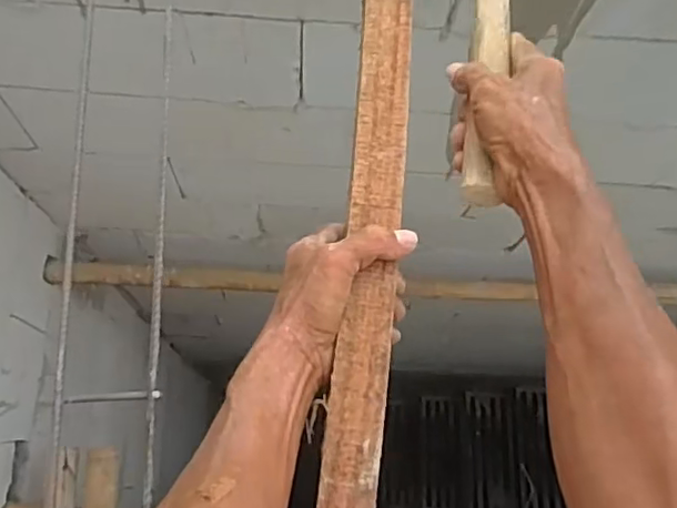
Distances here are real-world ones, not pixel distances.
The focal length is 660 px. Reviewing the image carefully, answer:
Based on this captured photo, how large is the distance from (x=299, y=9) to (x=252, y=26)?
88 mm

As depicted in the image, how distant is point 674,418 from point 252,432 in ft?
0.71

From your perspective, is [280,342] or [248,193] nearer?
[280,342]

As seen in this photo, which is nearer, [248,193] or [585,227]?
[585,227]

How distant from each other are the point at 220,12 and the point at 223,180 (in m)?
0.58

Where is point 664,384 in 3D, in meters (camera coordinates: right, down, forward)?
(0.154, 0.062, 0.316)

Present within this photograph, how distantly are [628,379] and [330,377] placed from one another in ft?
0.59

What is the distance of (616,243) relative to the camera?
37.1cm

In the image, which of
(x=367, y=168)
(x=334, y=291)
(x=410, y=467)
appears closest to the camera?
(x=334, y=291)

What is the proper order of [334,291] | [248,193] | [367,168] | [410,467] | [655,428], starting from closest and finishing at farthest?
[655,428]
[334,291]
[367,168]
[410,467]
[248,193]

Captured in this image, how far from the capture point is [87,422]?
5.960 ft

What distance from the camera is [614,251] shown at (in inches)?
14.44

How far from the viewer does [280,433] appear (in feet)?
1.25

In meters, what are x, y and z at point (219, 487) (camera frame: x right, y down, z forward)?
(-0.063, 0.123, 0.339)

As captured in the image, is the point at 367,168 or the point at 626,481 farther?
the point at 367,168

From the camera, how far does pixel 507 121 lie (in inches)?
16.15

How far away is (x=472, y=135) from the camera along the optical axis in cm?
45.5

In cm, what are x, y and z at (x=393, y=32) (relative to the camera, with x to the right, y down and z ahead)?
(4.1, -16.6, 49.9)

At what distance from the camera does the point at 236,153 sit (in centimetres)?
136.4

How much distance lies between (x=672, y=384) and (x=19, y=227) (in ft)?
4.47

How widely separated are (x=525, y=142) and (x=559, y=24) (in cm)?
53.3

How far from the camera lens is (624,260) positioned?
364 mm

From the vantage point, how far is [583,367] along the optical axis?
1.129ft
